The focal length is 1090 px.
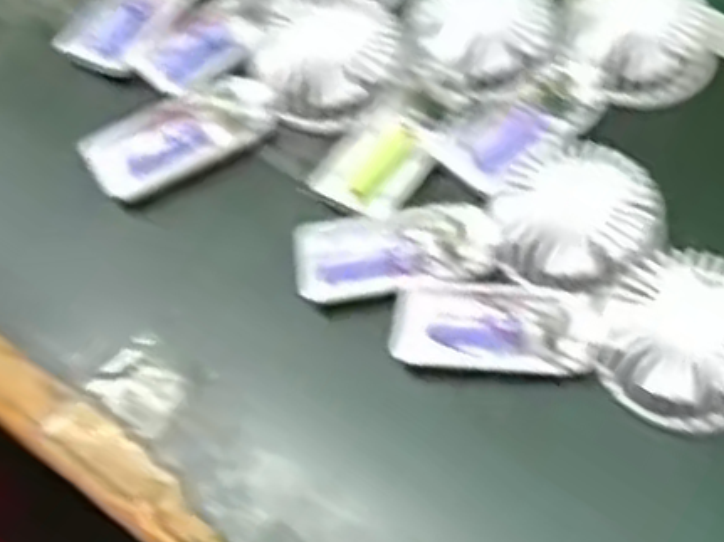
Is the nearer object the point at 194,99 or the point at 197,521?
the point at 197,521

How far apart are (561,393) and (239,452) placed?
15.9cm

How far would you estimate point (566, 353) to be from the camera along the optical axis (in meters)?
0.522

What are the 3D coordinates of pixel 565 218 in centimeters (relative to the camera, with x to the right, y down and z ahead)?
(10.2, -2.7, 54.6)

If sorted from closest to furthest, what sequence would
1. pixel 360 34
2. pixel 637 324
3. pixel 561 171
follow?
pixel 637 324 < pixel 561 171 < pixel 360 34

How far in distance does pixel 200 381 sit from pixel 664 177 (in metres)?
0.293

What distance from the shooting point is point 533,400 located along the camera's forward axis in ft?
1.728

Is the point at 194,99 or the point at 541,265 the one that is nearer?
the point at 541,265

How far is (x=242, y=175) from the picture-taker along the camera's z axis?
0.633 meters

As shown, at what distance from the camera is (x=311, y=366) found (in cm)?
56.7

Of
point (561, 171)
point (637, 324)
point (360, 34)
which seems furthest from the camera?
point (360, 34)

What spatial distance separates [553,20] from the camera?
62.3cm

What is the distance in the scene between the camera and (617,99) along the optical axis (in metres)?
0.604

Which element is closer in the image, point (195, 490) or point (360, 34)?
point (195, 490)

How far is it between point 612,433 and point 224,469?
7.37 inches

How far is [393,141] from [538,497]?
213 millimetres

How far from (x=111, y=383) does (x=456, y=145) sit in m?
0.216

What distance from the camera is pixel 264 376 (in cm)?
57.1

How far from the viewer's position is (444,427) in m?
0.534

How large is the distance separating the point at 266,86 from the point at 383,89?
0.223 feet

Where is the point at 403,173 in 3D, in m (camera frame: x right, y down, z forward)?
(0.024, -0.053, 0.602)

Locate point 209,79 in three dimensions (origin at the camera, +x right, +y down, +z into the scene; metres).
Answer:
(-0.085, -0.110, 0.659)

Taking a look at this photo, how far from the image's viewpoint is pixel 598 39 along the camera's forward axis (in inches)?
24.06
